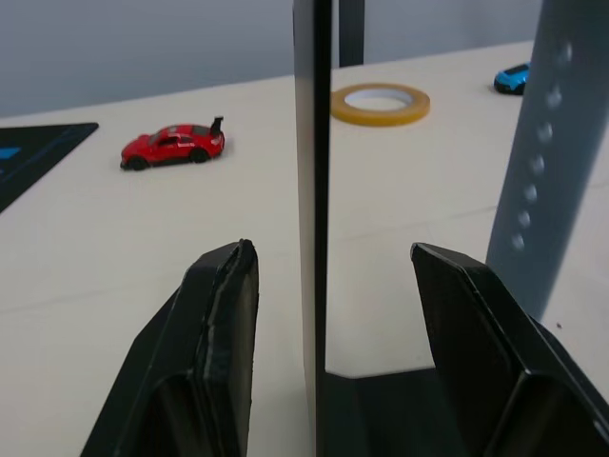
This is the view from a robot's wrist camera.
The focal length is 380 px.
Report the depth value at the spot at (385, 114). Measure in cm. Round it. -> 39 centimeters
At what distance from the camera does the spot at (531, 191) appear? Measure in cm. Round it. -> 11 centimeters
How far does the spot at (154, 363) lie from the point of view of this shot? Measure in cm. Round it. -> 6 centimeters
What's the camera depth reading for the spot at (188, 131)? Measure in cm. Round it. -> 36 centimeters
How far would I have to move to get from the spot at (385, 114) to the spot at (150, 136) in a straight line? Measure in cm. Round it. -> 25 centimeters
In the actual world, the spot at (188, 131) is how far from the spot at (154, 363)? Measure in cm. Round it. -> 34 centimeters
I'd like the distance from the camera to the spot at (150, 136). Measure in cm. Round it. -> 37 centimeters
